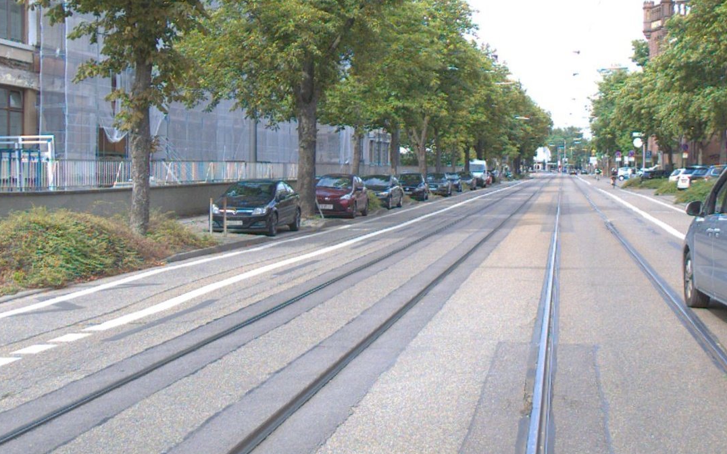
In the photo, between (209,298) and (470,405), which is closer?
(470,405)

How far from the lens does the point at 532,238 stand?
24506 mm

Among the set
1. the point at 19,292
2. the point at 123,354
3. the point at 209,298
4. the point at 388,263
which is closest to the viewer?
the point at 123,354

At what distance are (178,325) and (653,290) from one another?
6095 mm

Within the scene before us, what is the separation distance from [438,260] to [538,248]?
3302 mm

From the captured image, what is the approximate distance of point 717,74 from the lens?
63.3m

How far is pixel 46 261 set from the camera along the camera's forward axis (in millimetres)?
16034

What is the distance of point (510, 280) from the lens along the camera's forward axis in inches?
603

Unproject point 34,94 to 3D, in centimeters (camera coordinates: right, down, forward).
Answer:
(-1346, -516, 4417)

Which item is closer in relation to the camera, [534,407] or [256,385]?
[534,407]

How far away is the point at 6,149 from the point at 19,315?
26790 millimetres

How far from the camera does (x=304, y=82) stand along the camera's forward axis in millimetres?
33873

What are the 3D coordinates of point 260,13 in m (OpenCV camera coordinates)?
(-2.90, -5.74, 30.43)

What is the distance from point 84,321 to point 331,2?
20723 mm

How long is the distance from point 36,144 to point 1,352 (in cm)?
2942

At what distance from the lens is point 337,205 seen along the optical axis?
3811 cm

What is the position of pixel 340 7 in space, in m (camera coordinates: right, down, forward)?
(-0.72, -6.61, 34.25)

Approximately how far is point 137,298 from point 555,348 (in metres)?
6.33

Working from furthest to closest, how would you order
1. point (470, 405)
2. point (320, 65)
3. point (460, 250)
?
point (320, 65) > point (460, 250) > point (470, 405)

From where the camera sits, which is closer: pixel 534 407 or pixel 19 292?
pixel 534 407

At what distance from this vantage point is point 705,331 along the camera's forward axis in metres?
10.8

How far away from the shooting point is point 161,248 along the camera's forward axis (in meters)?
20.5

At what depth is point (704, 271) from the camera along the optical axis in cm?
1176
